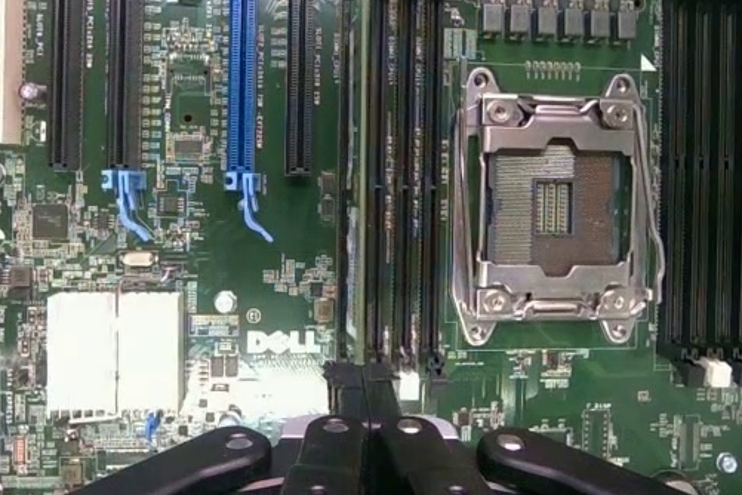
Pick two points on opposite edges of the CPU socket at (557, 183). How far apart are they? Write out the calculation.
True size ≈ 8.3 cm
Edge pixels: (557, 97), (557, 319)
Size in pixels = 319 - 97 = 222 px
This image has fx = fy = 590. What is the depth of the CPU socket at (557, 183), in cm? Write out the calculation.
Depth = focal length × true size / size in pixels = 590 × 8.3 / 222 = 22.1 cm
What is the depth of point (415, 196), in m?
0.214
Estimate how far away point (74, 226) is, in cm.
20.6
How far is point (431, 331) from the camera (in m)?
0.214
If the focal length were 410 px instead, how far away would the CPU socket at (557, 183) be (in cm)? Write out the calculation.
Depth = focal length × true size / size in pixels = 410 × 8.3 / 222 = 15.3 cm
